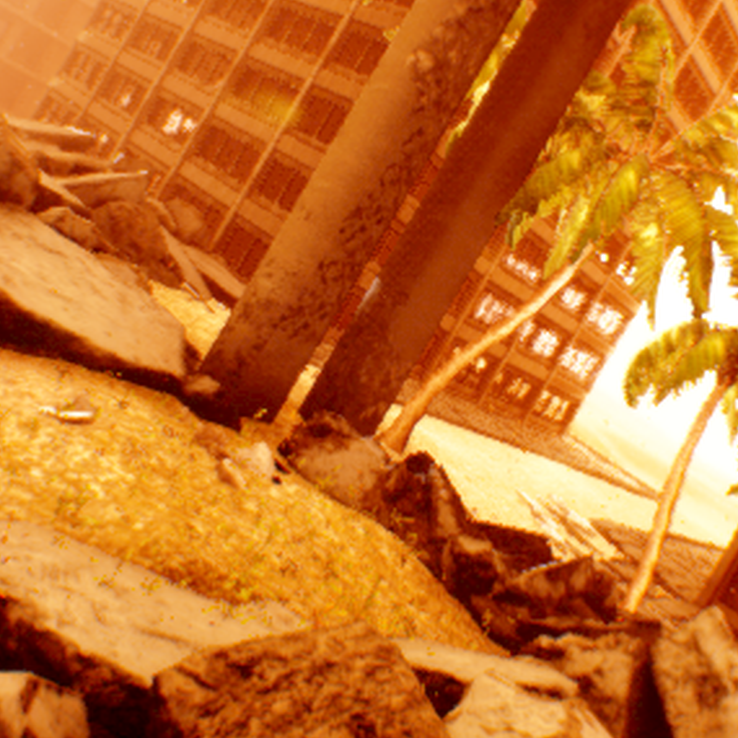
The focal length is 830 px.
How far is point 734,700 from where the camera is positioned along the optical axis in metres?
8.08

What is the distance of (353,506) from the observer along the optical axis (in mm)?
12433

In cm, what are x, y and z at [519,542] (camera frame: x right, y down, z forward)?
(249, 275, 1402)

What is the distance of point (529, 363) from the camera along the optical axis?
43344mm

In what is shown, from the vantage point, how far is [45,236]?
46.0 feet

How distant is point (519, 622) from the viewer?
11308 millimetres

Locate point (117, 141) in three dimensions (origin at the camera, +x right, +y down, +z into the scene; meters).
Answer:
(-12.27, -11.36, 39.94)

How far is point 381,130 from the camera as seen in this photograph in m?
13.9

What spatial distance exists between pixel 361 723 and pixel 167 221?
21.2m

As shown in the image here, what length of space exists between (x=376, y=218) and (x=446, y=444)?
12644mm

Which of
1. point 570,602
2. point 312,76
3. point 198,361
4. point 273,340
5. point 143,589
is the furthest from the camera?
point 312,76

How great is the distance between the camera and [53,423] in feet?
31.9

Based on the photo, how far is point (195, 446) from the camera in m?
11.3

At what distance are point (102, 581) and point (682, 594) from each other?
2380 centimetres

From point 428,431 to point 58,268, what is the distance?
15747mm

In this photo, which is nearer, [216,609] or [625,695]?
[216,609]

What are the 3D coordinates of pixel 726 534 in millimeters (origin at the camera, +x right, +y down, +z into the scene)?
(30164, 13455, 71024)

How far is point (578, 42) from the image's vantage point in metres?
15.9

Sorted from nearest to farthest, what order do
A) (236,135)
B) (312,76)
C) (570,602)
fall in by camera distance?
(570,602), (312,76), (236,135)

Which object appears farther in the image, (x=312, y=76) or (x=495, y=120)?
(x=312, y=76)

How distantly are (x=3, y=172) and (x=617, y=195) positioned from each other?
1096 centimetres

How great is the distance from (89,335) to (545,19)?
34.9 feet

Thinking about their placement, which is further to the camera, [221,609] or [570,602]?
[570,602]
